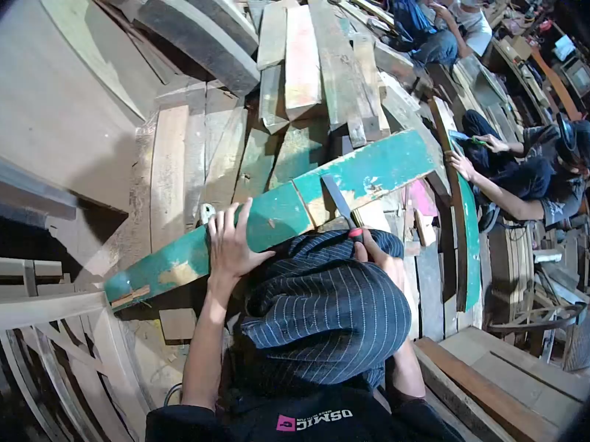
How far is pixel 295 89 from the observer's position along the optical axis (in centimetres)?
52.4

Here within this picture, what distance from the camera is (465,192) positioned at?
0.706 metres

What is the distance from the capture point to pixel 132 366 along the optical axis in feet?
1.538

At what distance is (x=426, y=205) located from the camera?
0.806m

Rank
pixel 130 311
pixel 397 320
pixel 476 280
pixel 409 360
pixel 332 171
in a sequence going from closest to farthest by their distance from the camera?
pixel 397 320 → pixel 409 360 → pixel 332 171 → pixel 130 311 → pixel 476 280

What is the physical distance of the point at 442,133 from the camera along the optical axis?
0.769 metres

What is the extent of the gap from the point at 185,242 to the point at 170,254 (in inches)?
1.95

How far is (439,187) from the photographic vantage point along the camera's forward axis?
781 mm

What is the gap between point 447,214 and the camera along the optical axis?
0.825 metres

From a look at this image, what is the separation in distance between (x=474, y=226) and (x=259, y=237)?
827 millimetres

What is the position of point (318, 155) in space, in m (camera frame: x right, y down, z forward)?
(0.054, -0.152, 0.514)

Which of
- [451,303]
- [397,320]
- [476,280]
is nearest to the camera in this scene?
[397,320]

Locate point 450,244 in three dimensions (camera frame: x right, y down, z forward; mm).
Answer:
(677, 105, 815)

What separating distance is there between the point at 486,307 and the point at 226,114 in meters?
1.481

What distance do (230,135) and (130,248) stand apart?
48.2 cm

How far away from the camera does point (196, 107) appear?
66.6cm

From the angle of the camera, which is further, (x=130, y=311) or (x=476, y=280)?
(x=476, y=280)

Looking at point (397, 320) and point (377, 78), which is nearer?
point (397, 320)

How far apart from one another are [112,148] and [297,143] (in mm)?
551

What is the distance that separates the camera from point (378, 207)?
73.3cm

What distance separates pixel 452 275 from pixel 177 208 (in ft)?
3.457

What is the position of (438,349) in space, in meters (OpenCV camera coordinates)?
(0.518, 0.462, 0.594)

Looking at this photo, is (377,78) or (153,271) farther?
(377,78)
